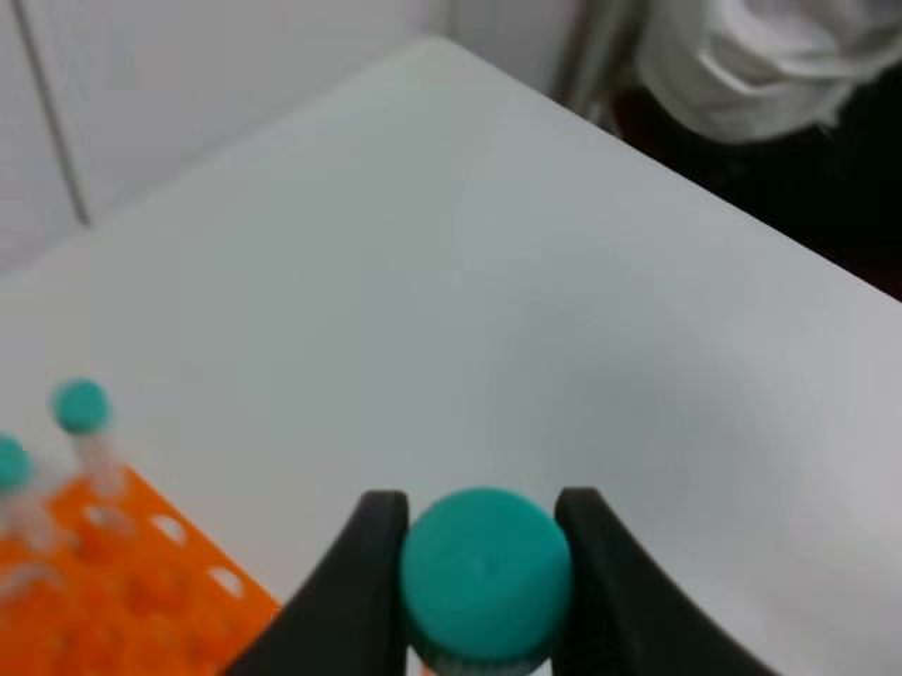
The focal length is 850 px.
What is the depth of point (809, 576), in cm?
43.0
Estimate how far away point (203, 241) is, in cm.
51.0
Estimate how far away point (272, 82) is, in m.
0.553
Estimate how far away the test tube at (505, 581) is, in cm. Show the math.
Actual span ~ 2.0 cm
Edges: (400, 581), (572, 581)
Apparent span = 572 - 400 = 172 px
Distance from the camera = focal length * actual span / apparent span = 850 * 2.0 / 172 = 9.9 cm
